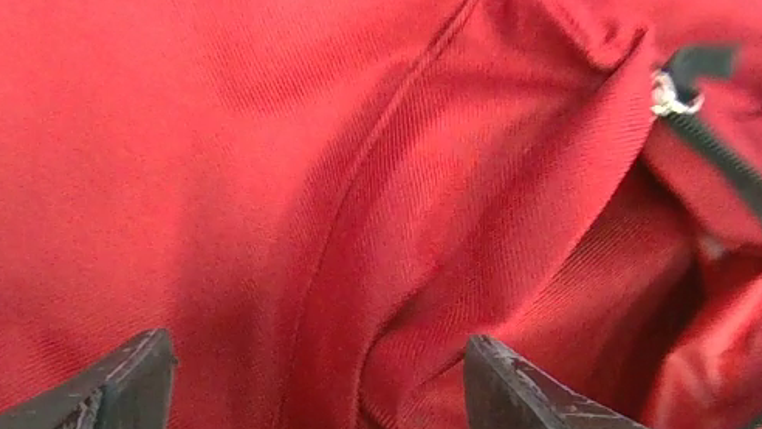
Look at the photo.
Prompt: am I lined up on the bag at (48, 126) to within 4.3 cm
Response: Nope.

